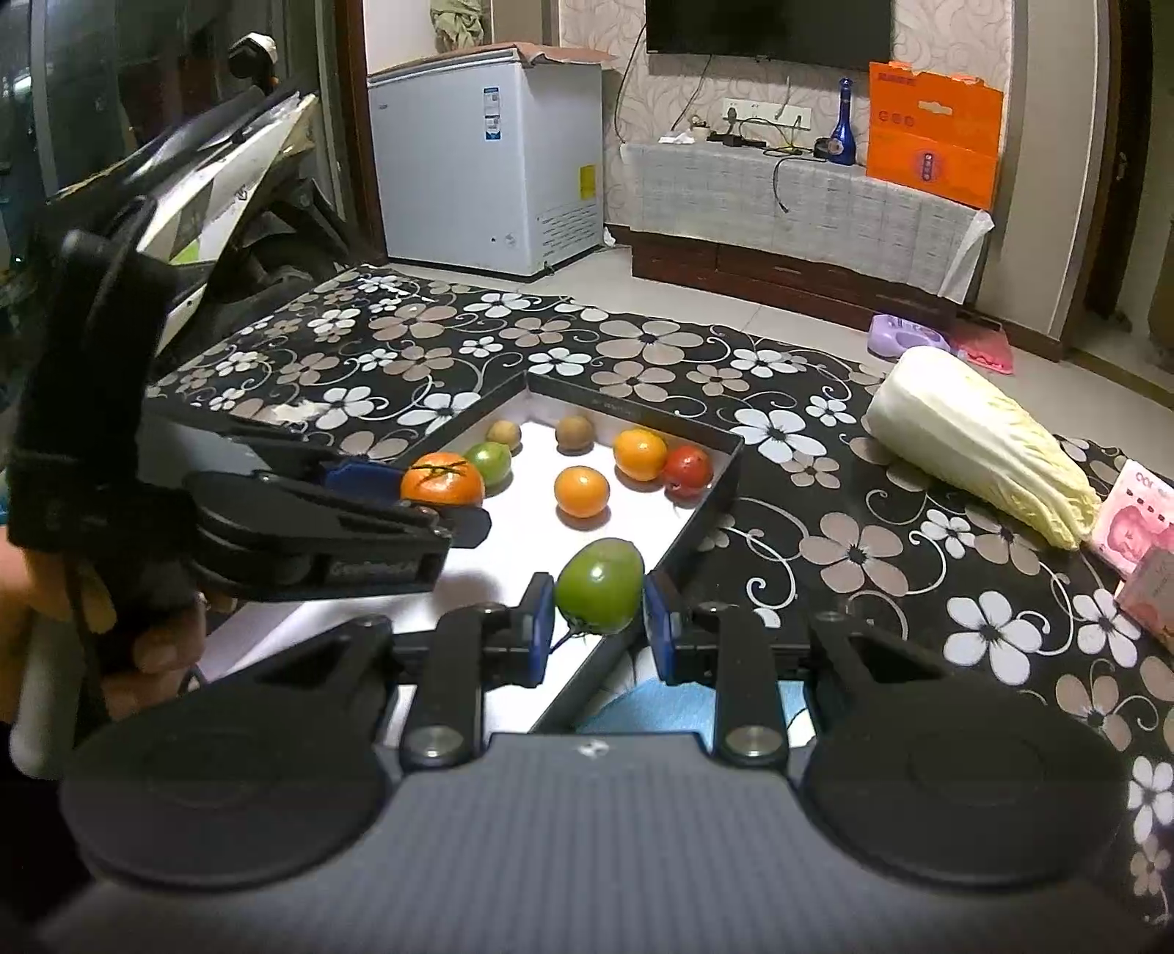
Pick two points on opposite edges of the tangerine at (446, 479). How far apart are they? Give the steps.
Real size ~ 3.7 cm
Edge pixels: (401, 479), (483, 479)
Apparent size = 483 - 401 = 82 px
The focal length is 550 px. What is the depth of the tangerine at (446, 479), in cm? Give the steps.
Depth = focal length * real size / apparent size = 550 * 3.7 / 82 = 24.8 cm
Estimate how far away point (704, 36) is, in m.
1.59
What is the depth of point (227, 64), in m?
0.88
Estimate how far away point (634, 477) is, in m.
0.35
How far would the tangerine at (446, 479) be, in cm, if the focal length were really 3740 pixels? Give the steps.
Depth = focal length * real size / apparent size = 3740 * 3.7 / 82 = 168.8 cm
